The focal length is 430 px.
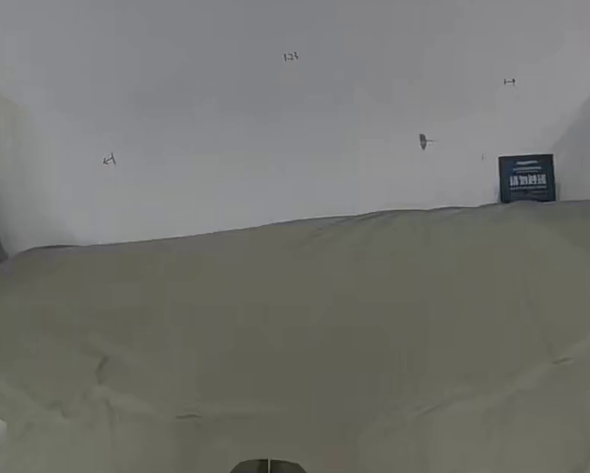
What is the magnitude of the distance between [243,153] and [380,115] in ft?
1.347

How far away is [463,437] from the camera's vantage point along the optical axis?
382 mm

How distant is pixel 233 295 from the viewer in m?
0.785

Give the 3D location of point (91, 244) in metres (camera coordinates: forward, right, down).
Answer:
(1.389, -0.701, 0.020)

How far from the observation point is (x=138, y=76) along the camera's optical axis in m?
1.236

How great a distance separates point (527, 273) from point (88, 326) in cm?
78.7

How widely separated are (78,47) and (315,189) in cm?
90.4

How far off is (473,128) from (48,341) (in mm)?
1170

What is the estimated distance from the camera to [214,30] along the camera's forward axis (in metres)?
1.166

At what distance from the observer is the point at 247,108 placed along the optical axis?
1227 mm

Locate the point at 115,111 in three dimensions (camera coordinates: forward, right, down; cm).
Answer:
(128.0, -56.6, -40.7)

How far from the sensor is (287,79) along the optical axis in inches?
46.69

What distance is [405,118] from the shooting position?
3.855ft

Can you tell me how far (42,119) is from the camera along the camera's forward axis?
4.330 ft

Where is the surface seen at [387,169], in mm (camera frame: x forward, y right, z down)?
(1225, 265, -195)

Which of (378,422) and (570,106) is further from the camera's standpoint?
(570,106)

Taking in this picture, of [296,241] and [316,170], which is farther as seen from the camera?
[316,170]

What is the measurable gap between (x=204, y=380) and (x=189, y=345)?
102 mm

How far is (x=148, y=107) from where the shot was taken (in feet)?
4.141

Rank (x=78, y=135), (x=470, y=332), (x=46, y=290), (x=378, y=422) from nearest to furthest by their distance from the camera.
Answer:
(x=378, y=422) < (x=470, y=332) < (x=46, y=290) < (x=78, y=135)

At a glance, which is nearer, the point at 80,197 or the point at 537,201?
the point at 537,201

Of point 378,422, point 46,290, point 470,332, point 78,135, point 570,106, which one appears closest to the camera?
point 378,422

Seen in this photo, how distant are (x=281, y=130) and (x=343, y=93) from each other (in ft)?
0.674
